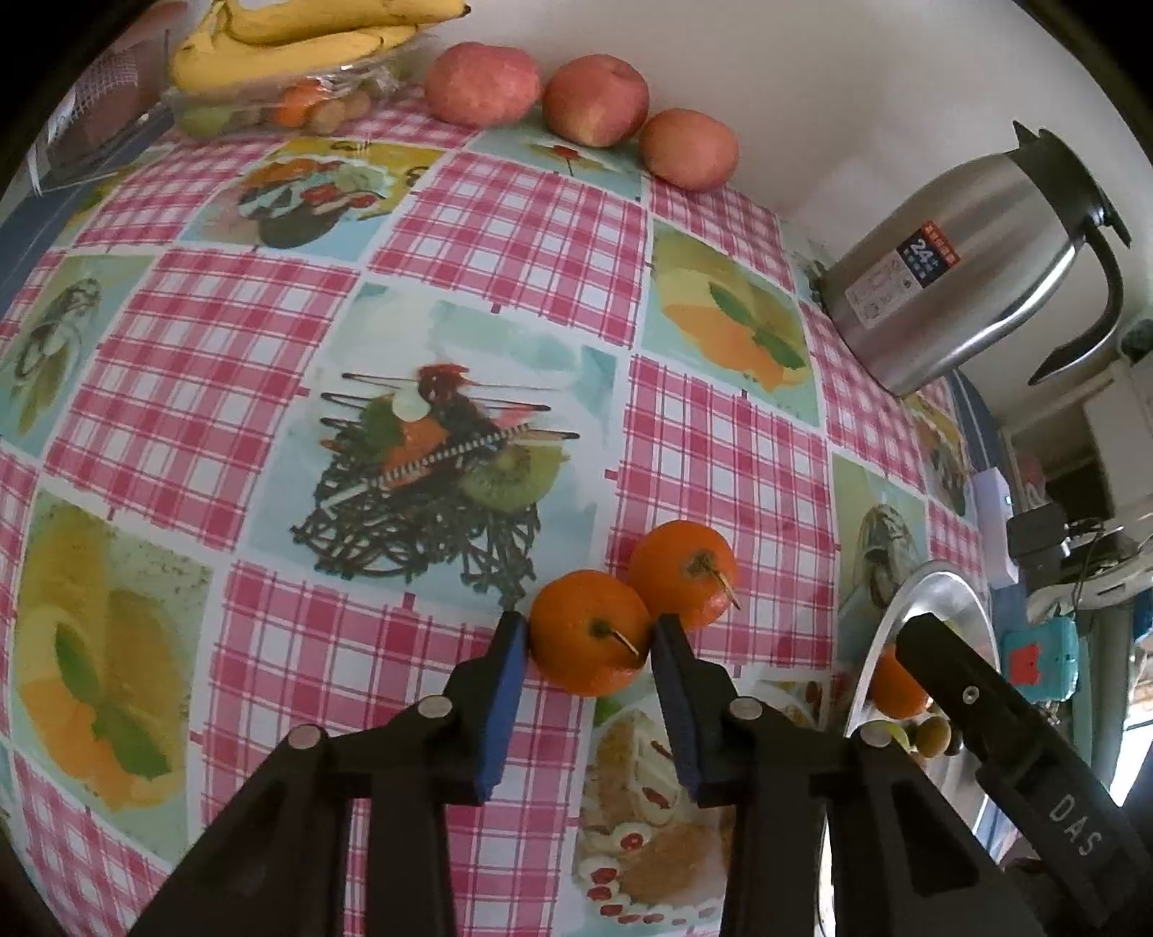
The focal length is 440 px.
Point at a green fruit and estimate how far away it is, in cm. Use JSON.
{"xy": [518, 476], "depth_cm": 15.1}
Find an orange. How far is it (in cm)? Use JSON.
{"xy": [586, 619], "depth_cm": 11.7}
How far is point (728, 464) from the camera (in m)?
0.19
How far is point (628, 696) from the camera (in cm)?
14.2
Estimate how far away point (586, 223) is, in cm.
20.3
